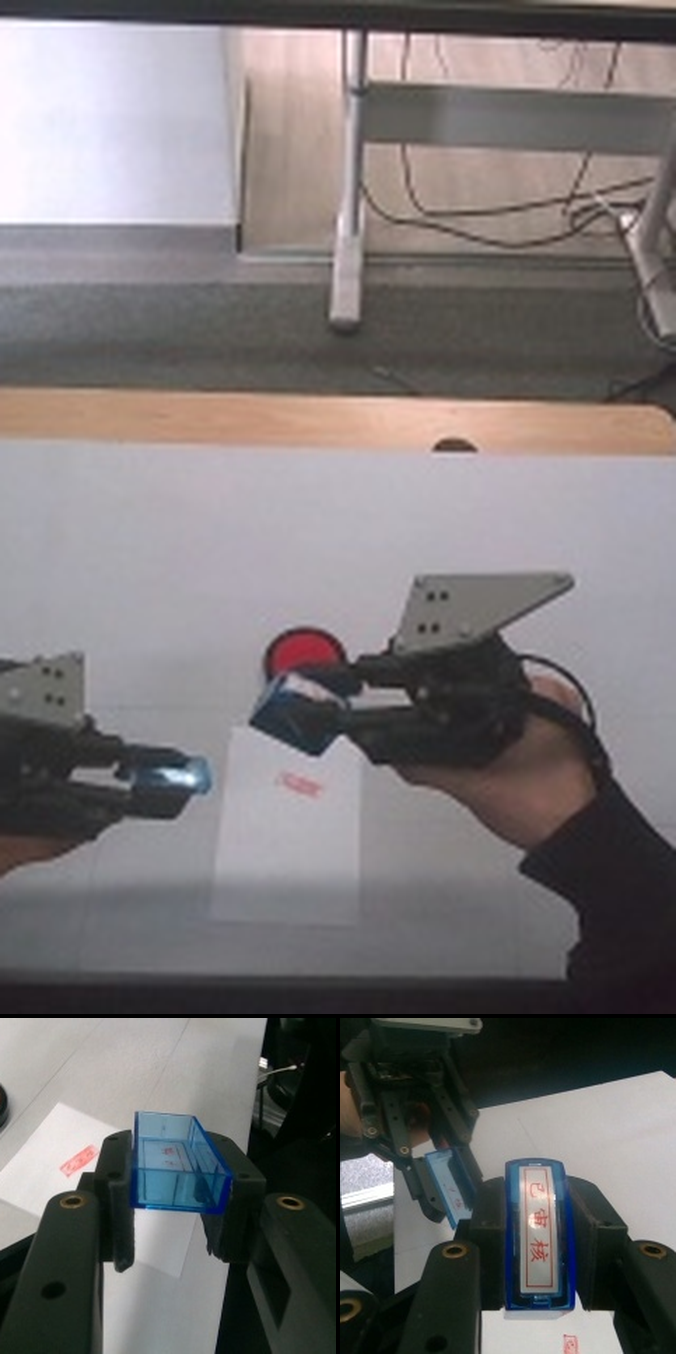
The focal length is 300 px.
How distant is the spot at x=149, y=1268 from the spot at x=290, y=1258, in centimeters? Number only. 16
Is the spot at x=7, y=1165 at a shallower depth than the spot at x=164, y=1088? yes
distance from the spot at x=17, y=1235 to the spot at x=237, y=1133, in centimeters? Number only. 23
What's the camera's distance to the spot at x=244, y=1052, in centimeters? Number only. 40
What's the camera's distance to the spot at x=290, y=1258, in centimeters? Number only. 6
Need depth of the spot at x=17, y=1235 from the camera. Report lengths in centimeters. Number only. 19
